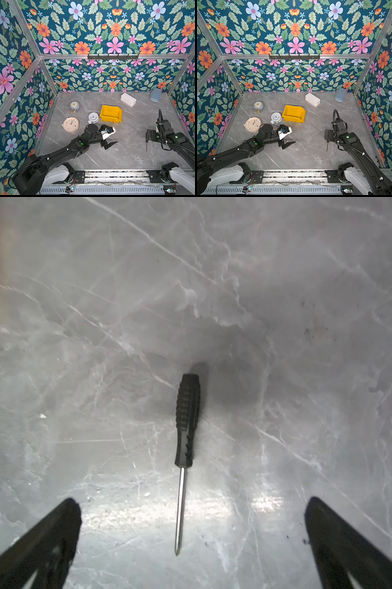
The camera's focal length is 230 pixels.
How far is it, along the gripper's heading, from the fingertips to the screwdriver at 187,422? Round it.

That'd be 9 cm.

